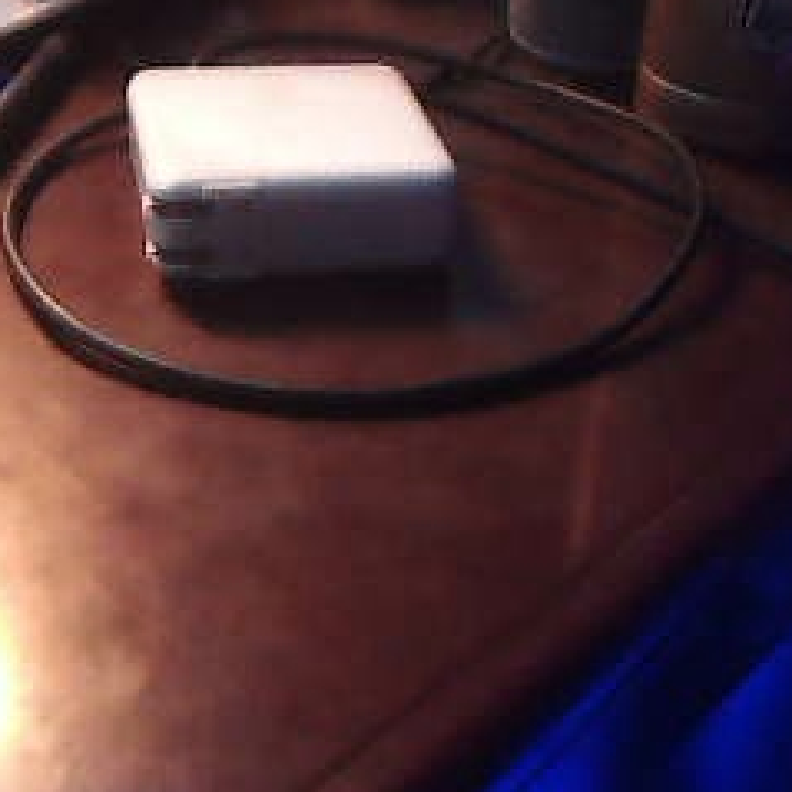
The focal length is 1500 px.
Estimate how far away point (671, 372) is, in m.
0.364
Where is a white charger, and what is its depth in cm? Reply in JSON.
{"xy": [276, 167], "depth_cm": 37.8}
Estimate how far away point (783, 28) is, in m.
0.447
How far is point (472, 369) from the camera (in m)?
0.359
